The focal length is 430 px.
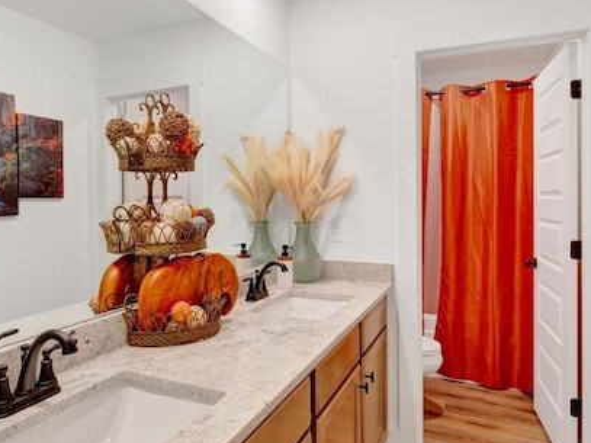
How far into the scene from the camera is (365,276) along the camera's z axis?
2.28 m

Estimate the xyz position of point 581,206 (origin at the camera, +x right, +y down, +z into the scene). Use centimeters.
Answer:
(130, -7, 200)

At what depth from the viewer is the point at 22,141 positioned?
1037 millimetres

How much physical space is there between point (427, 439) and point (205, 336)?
5.43 ft

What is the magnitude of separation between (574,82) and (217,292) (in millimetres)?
1835

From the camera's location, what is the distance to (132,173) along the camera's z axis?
1373 mm

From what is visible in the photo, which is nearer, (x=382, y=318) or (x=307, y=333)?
(x=307, y=333)

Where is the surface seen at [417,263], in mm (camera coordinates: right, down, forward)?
(613, 209, 2209)

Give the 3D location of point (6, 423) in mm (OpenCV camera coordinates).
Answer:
(-584, 406, 876)

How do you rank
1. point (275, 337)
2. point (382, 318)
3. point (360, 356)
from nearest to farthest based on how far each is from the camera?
point (275, 337) < point (360, 356) < point (382, 318)

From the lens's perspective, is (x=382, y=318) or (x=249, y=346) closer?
(x=249, y=346)

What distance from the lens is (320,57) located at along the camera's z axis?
2.34 m

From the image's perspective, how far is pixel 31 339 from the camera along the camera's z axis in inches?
42.6

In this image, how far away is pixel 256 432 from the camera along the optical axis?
96 centimetres

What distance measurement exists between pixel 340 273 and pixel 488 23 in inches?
55.7

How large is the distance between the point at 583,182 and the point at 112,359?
202 cm

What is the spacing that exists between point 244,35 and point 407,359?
1.80 metres

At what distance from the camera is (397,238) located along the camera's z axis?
2232 mm

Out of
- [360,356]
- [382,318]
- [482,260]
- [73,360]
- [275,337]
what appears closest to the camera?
[73,360]

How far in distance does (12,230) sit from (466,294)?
9.64ft

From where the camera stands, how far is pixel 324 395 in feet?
4.52

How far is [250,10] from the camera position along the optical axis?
204cm

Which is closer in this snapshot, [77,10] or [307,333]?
[77,10]
